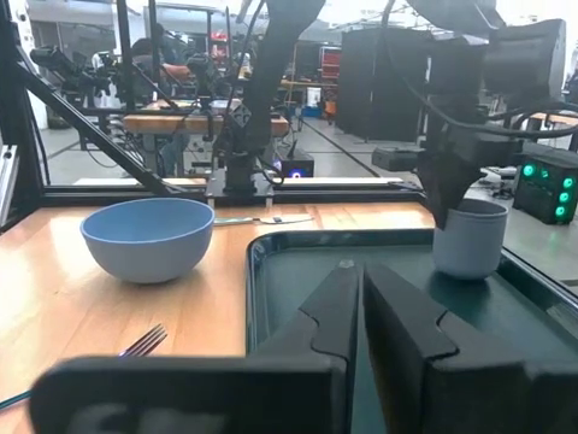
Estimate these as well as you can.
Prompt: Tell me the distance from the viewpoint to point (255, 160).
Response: Somewhere near 76.2 centimetres.

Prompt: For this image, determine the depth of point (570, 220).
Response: It's about 336.2 centimetres away.

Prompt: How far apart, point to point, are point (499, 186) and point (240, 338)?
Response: That's roughly 438.7 centimetres.

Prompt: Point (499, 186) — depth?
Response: 405.7 centimetres, roughly.

